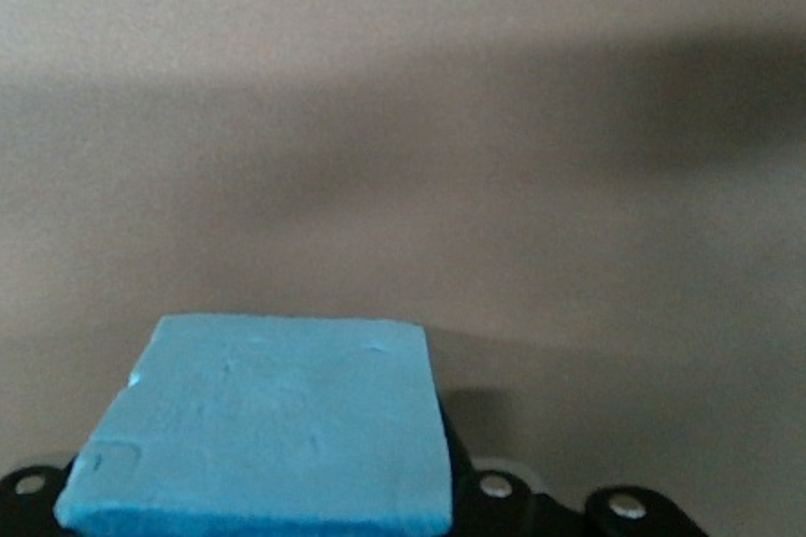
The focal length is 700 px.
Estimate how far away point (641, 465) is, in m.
0.16
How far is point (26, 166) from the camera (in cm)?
14.3
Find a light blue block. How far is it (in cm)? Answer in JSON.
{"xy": [267, 464], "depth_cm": 10.6}
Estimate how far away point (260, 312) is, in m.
0.15
